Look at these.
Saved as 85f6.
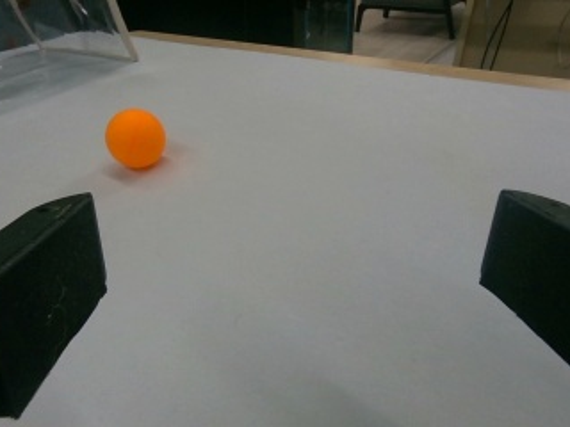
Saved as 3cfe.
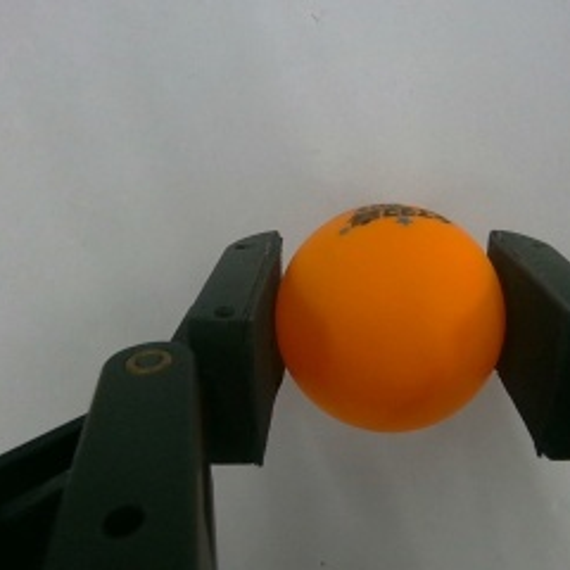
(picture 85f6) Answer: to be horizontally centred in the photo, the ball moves right.
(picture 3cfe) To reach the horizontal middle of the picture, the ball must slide left.
